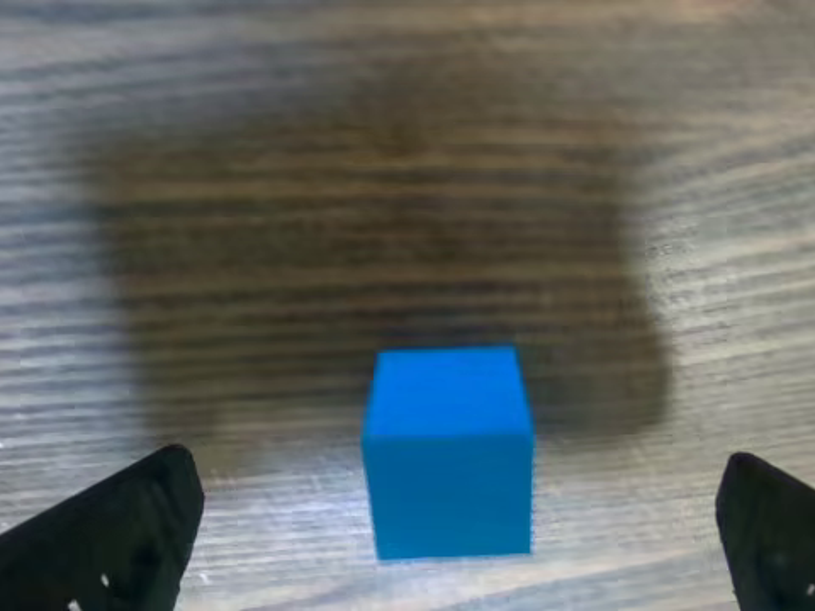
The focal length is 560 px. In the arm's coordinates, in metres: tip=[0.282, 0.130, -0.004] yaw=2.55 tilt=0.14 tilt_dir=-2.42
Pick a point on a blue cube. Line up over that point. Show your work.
Blue cube: pixel (449, 426)
Spot straight below the gripper: (454, 481)
Error right in the picture ≈ -0.001 m
Error up in the picture ≈ 0.017 m
Picture right, in the arm's axes = (cos(yaw), sin(yaw)) = (cos(2.55), sin(2.55)) = (-0.830, 0.558)
Picture up, in the arm's axes = (-sin(yaw), cos(yaw)) = (-0.558, -0.830)
Move = error right · picture right + error up · picture up = -0.001 · (-0.830, 0.558) + 0.017 · (-0.558, -0.830) = (-0.009, -0.015) m
Goal = tip + move = (0.282, 0.130) + (-0.009, -0.015) = (0.273, 0.115) m
Length of the move = √((-0.009)² + (-0.015)²) = 0.017 m
Lined up to begin with (within 0.02 m)? 0.017 < 0.02, so yes
